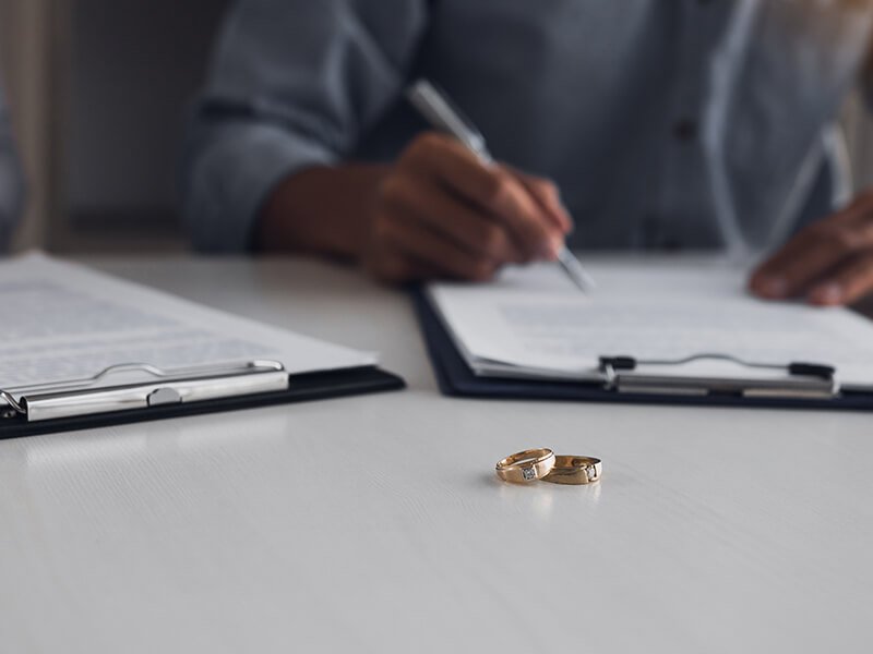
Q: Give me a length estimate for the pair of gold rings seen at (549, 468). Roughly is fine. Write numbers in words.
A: Four centimetres
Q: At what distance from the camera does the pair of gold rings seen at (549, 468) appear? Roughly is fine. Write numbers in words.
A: Sixty-two centimetres
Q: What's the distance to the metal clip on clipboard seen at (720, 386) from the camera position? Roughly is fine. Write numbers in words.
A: Seventy-two centimetres
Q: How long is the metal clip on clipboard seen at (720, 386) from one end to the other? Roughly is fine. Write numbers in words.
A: Ten centimetres
